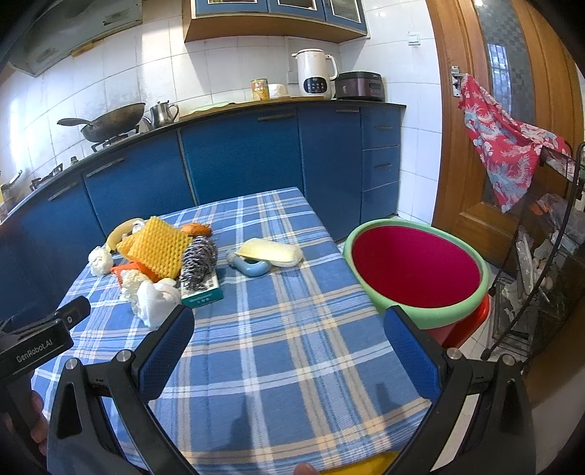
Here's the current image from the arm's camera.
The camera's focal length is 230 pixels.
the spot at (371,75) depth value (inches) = 40
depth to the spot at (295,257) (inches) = 11
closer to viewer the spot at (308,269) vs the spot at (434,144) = spot at (308,269)
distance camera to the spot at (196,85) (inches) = 37
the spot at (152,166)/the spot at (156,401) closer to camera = spot at (156,401)
